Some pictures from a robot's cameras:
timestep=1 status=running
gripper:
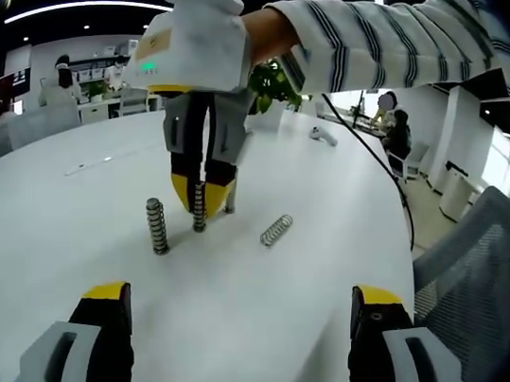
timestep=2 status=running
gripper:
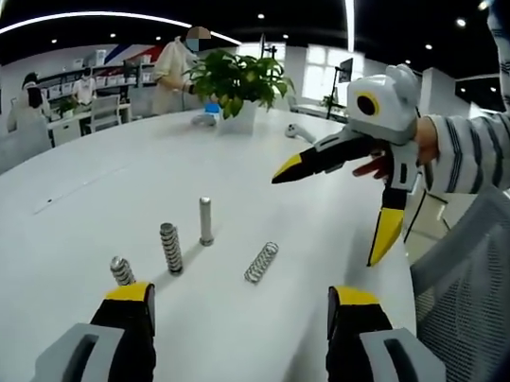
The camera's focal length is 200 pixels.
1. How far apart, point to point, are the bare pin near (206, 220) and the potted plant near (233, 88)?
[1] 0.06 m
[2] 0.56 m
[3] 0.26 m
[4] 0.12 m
[2]
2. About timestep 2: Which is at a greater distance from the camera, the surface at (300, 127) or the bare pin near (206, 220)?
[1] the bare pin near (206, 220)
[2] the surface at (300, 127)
[2]
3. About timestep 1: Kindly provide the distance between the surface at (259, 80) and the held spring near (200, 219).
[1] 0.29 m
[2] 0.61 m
[2]
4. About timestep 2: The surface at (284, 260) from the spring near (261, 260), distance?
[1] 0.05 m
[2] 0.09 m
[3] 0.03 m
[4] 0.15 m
[3]
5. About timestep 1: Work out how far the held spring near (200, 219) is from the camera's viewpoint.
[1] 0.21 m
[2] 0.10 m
[1]
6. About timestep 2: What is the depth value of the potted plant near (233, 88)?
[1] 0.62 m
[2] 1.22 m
[1]
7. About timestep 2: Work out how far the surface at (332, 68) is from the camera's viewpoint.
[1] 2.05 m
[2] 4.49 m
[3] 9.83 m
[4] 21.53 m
[2]
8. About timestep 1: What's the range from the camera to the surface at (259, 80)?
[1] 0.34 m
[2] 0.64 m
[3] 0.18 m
[2]
